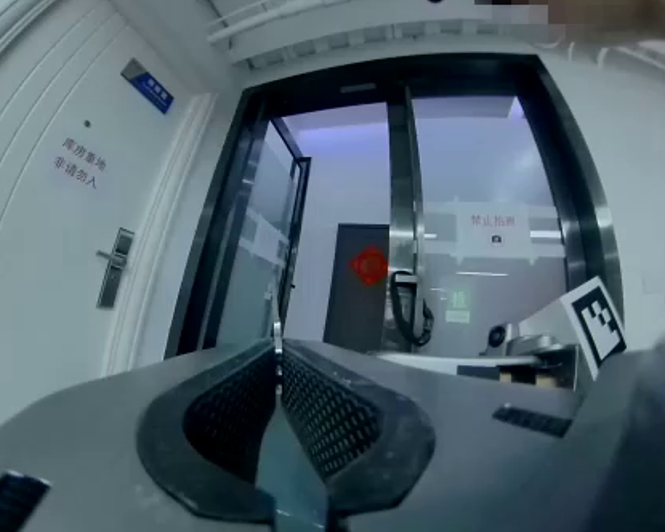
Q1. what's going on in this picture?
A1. a gripper is pointing toward a glass double door with one side open, next to a white door with red chinese lettering on it.

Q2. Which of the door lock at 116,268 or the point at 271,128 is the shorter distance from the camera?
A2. door lock at 116,268

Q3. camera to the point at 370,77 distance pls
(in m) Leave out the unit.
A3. 1.3

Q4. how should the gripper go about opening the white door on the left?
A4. grip the lever handle, turn it gently, then move the door slowly.

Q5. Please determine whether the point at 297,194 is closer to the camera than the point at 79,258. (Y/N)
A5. N.

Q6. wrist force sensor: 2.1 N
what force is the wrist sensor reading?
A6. 2.1 N

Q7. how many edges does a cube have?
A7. twelve edges

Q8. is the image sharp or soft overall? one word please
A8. soft

